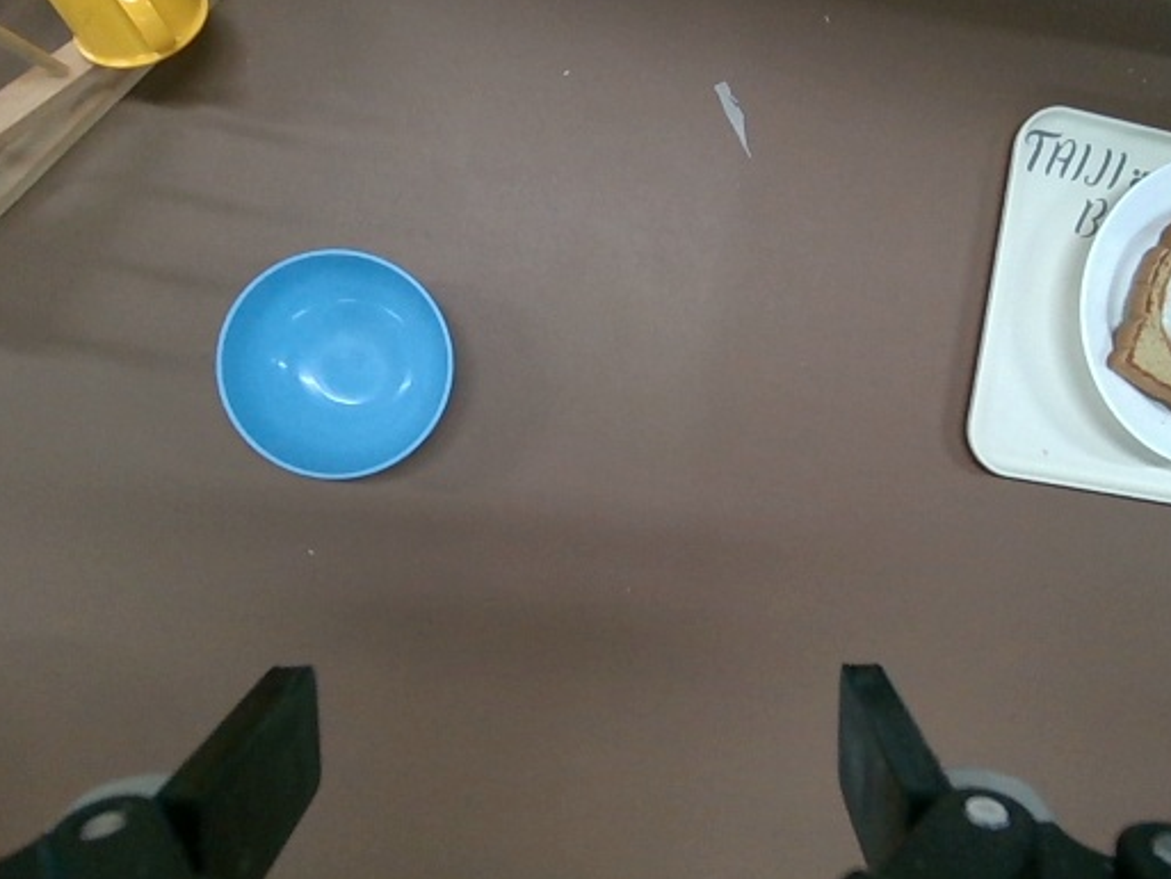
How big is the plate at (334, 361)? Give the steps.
Real size: about 13.6 cm
Edges: (217, 364), (453, 364)
Size in the image = 453 - 217 = 236 px
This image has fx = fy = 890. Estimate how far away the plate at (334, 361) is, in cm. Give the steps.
Depth = focal length * real size / size in the image = 890 * 13.6 / 236 = 51.3 cm
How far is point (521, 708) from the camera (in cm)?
58.3
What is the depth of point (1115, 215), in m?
0.626
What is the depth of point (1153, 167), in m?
0.644
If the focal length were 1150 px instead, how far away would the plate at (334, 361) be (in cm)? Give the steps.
Depth = focal length * real size / size in the image = 1150 * 13.6 / 236 = 66.3 cm
